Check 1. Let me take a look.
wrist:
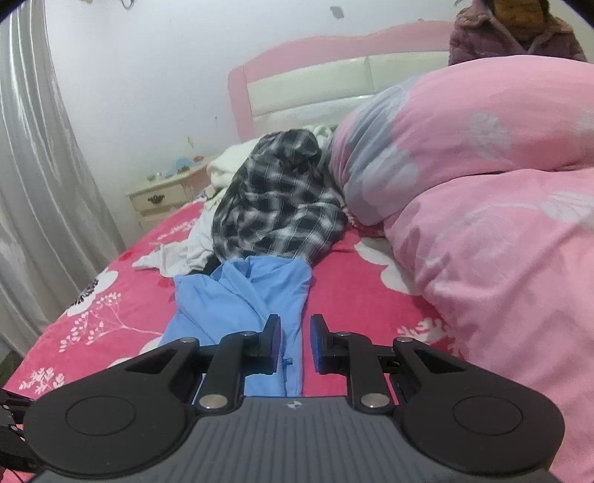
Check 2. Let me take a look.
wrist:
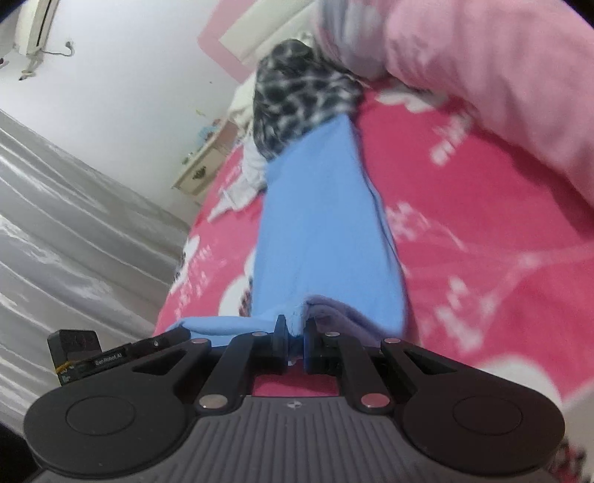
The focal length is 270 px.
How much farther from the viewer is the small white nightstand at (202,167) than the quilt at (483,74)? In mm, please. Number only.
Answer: 1365
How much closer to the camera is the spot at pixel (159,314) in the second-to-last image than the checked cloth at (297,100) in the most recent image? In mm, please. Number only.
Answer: 86
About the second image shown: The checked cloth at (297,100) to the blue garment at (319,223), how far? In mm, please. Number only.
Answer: 348
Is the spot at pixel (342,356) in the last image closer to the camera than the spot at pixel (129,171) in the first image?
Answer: Yes.
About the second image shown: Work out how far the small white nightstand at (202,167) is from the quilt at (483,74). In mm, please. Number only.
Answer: 1561
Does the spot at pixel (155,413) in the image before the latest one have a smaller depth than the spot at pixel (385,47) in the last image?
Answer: Yes.
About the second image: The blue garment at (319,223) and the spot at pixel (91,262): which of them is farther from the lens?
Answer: spot at pixel (91,262)
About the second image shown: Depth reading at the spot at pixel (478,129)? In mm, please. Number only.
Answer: 246
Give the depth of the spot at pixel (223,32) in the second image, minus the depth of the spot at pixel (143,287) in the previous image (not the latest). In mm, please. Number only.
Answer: 512
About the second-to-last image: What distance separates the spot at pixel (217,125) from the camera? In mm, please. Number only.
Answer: 1466
